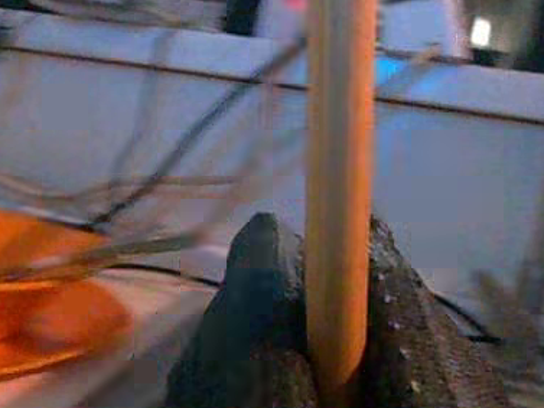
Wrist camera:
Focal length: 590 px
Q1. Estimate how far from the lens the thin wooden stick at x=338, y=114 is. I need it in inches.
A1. 2.4 in

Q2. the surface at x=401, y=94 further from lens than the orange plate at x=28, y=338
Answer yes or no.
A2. Yes

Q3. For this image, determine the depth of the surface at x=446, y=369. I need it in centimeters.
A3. 6.2 cm

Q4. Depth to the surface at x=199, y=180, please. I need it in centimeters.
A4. 52.9 cm

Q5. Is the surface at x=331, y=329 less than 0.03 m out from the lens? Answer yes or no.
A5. No

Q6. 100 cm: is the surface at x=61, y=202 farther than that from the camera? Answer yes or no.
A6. No

